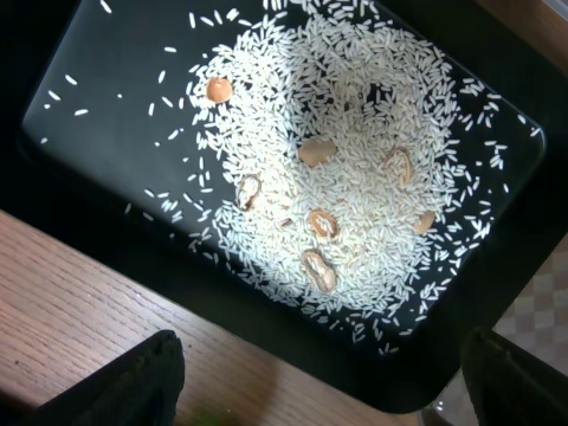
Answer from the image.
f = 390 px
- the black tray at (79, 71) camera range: 202 mm.
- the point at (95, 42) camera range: 199 mm.
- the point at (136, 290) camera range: 234 mm.
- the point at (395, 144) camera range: 204 mm.
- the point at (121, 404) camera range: 71 mm.
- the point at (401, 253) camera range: 218 mm.
